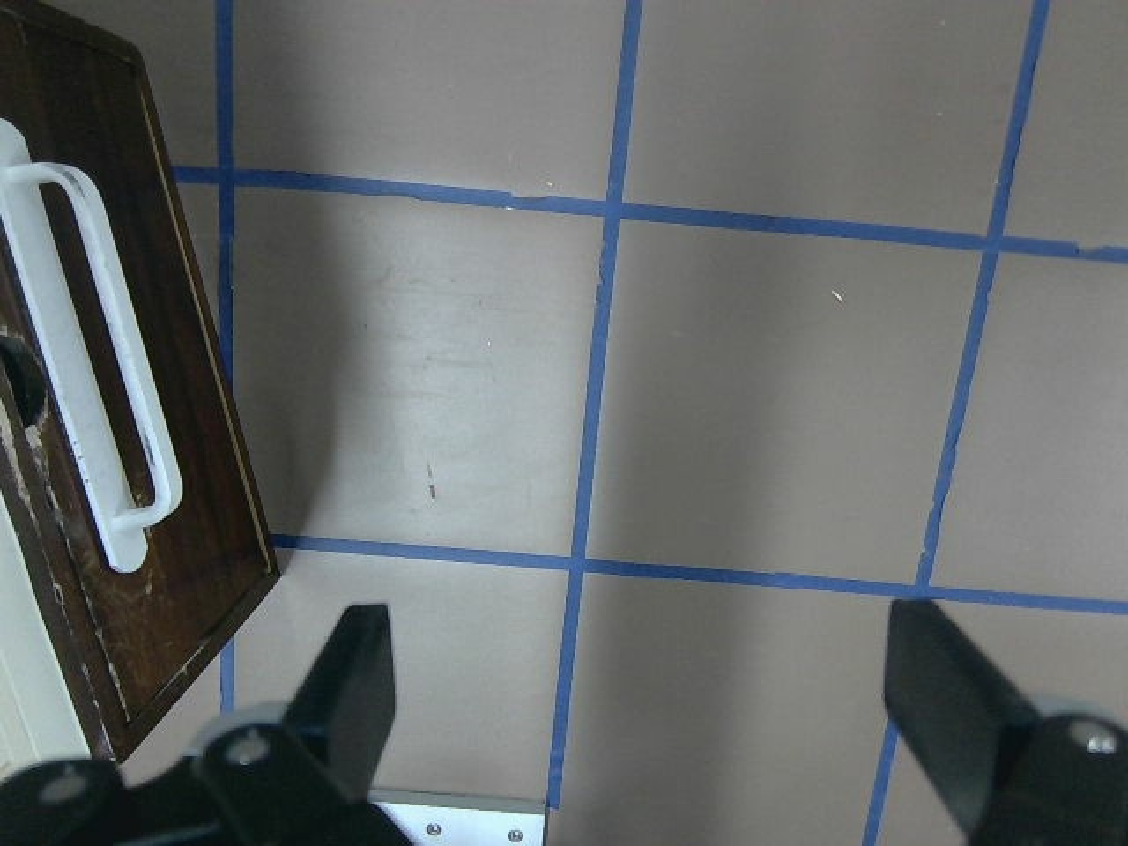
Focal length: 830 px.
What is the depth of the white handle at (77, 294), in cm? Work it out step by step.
Actual size ≈ 16.3 cm
Opposite edges: (37, 163), (149, 526)
Size in pixels = √((149 - 37)² + (526 - 163)²) = 380 px
Distance = focal length · actual size / size in pixels = 830 · 16.3 / 380 = 35.6 cm
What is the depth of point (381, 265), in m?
0.513
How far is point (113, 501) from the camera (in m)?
0.378
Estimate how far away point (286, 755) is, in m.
0.100
